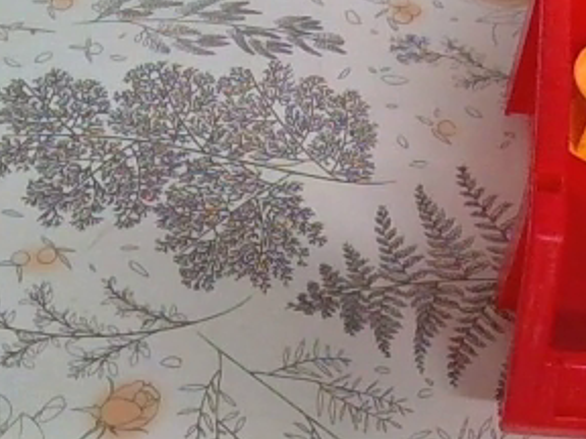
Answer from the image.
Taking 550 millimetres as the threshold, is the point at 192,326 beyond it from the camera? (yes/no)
No.
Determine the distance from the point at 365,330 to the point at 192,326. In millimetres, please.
60 millimetres.
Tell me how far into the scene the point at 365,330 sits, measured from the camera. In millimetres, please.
280 millimetres.
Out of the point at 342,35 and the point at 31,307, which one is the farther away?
The point at 342,35.
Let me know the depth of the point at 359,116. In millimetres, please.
330 millimetres.
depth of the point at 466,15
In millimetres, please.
356 millimetres.
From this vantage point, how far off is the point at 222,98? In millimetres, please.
339 millimetres.
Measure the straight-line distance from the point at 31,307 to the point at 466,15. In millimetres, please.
216 millimetres.
